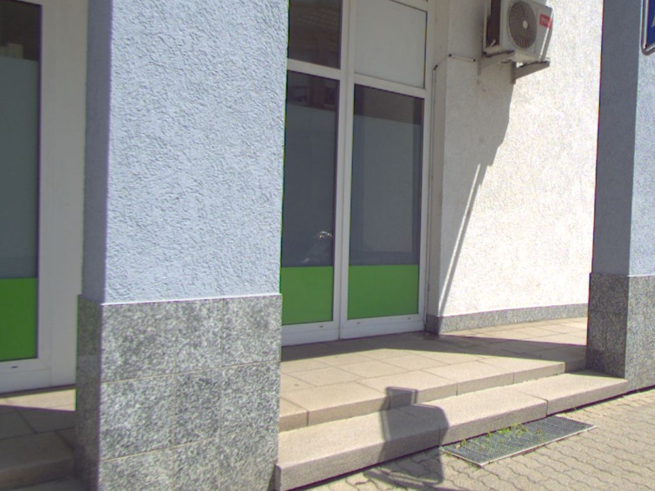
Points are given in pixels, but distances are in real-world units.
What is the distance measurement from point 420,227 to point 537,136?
5.95 ft

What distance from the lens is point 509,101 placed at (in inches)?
266

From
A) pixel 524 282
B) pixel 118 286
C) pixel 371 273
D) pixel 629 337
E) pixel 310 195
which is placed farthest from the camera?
pixel 524 282

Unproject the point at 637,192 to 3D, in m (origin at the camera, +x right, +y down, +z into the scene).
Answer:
(2.49, -0.41, 5.13)

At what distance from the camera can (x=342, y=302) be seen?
5.90m

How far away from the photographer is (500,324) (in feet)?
22.2

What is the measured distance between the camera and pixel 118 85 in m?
2.85

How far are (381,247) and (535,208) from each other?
204cm

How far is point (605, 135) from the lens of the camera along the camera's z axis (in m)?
5.31

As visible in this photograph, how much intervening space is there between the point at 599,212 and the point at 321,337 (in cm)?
255

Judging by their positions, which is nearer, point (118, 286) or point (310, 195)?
point (118, 286)

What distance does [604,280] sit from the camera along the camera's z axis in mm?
5296

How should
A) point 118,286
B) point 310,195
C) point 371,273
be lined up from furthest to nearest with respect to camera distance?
point 371,273, point 310,195, point 118,286

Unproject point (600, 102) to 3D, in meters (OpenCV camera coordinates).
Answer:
(2.26, -1.14, 5.31)

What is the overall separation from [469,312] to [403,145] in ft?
5.57

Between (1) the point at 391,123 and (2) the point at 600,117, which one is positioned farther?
(1) the point at 391,123

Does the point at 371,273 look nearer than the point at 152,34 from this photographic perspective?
No

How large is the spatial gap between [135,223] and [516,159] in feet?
16.0

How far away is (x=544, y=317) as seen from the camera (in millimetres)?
7213

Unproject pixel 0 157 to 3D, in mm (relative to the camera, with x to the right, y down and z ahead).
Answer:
(-1833, -481, 4123)

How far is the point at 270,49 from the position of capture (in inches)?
127

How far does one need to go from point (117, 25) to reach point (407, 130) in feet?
12.5

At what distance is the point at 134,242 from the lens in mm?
2919
